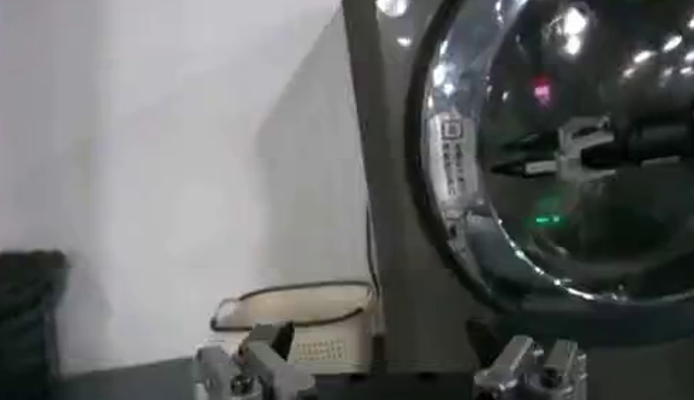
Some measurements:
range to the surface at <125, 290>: 137 cm
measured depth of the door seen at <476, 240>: 61 cm
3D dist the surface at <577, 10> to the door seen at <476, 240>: 32 cm
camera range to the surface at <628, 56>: 60 cm
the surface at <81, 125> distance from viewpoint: 134 cm
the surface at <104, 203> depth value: 135 cm
